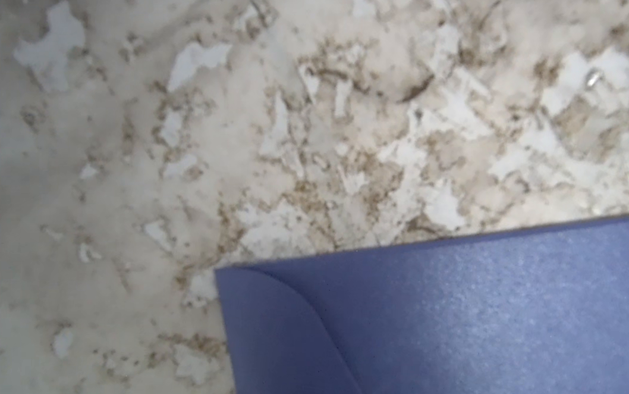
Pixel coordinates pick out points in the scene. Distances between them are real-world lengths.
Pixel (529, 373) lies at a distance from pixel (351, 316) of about 4 centimetres.
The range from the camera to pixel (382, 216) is 9 centimetres.
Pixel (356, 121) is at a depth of 9 centimetres.
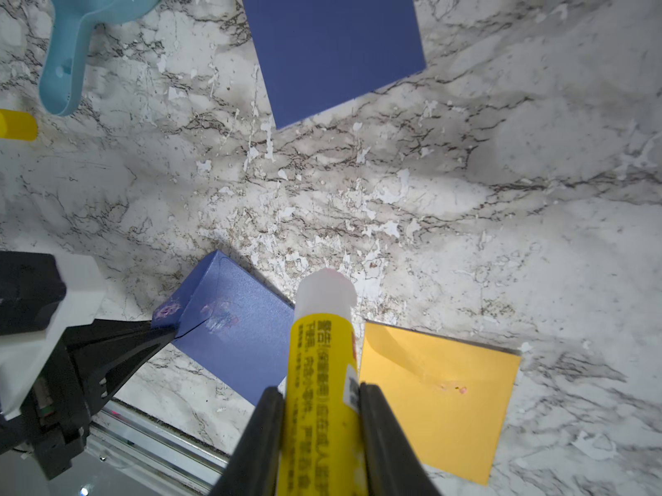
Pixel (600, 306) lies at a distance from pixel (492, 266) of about 7 centimetres.
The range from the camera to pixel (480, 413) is 22 centimetres.
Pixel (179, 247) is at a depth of 25 centimetres.
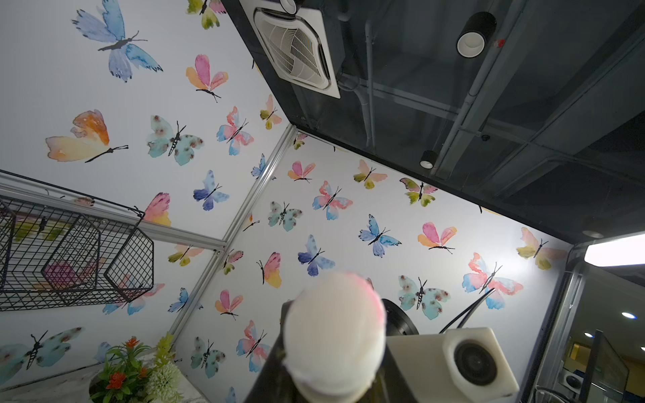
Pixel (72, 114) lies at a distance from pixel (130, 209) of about 21 centimetres.
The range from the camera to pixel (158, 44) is 48 centimetres.
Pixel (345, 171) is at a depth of 86 centimetres.
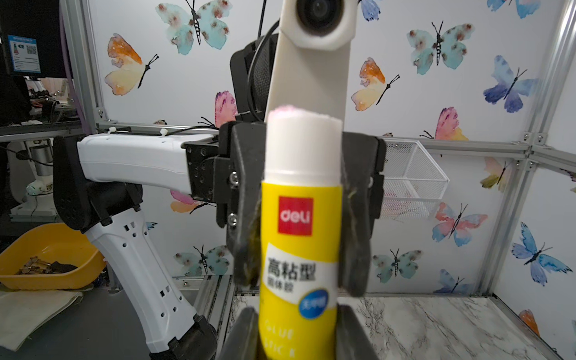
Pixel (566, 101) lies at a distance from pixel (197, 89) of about 85 centimetres.
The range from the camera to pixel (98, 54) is 54 centimetres.
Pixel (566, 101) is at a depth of 60 centimetres.
